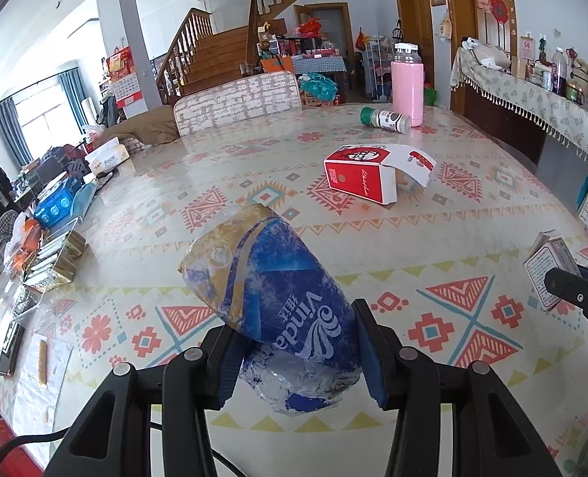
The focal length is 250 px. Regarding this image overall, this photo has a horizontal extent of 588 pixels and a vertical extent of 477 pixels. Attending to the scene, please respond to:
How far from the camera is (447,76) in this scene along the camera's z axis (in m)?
1.998

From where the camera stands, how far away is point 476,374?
5.6 cm

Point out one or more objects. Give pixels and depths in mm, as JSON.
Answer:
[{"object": "crumpled blue Vinda tissue pack", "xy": [278, 291], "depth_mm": 89}]

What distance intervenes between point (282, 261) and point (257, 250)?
0.033ft

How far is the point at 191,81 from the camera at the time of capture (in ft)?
10.413

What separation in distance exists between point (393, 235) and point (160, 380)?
0.238m

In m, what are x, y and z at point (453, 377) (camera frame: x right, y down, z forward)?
(0.053, 0.047, 0.062)

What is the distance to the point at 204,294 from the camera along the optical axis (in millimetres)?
84

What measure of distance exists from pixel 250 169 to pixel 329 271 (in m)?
0.261

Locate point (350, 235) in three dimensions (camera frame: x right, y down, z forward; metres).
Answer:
(0.058, -0.004, 0.256)

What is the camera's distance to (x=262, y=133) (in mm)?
554

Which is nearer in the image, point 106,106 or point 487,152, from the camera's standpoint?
point 487,152

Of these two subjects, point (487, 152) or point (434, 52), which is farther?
point (434, 52)

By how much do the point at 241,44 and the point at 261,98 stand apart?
3.666m

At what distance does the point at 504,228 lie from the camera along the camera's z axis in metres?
0.219

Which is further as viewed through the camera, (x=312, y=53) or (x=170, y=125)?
(x=312, y=53)

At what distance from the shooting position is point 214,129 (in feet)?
2.250

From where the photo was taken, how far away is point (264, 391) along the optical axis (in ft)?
0.331
